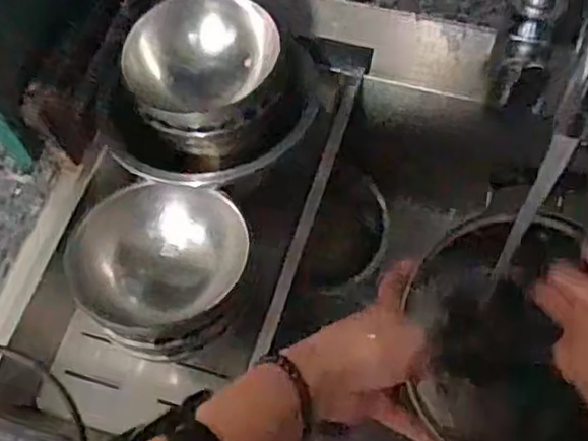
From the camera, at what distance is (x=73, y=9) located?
53.4 centimetres

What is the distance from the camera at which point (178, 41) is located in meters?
0.571

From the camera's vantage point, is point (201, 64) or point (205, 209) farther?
point (201, 64)

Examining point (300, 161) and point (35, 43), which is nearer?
point (35, 43)

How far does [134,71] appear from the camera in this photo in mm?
557

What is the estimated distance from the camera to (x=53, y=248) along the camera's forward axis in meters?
0.566

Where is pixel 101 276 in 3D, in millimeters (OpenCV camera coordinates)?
(-134, 39, 504)

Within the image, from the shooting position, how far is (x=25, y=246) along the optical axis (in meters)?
0.566

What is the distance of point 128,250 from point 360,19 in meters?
0.296

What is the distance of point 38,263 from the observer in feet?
1.833

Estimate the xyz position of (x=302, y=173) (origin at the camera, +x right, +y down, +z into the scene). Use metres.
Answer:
(0.006, -0.037, 0.564)

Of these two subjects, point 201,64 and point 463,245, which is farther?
point 201,64

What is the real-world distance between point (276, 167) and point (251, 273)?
0.085m

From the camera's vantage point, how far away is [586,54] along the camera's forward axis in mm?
275

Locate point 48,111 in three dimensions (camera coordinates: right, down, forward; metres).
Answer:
(-0.182, -0.081, 0.540)

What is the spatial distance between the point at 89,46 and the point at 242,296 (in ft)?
0.736

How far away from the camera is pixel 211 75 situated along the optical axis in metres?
0.588

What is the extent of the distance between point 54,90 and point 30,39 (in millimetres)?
43

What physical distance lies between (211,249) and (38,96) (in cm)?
16.8

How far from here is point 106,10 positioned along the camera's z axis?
1.851ft

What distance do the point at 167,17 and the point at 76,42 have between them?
7.1cm
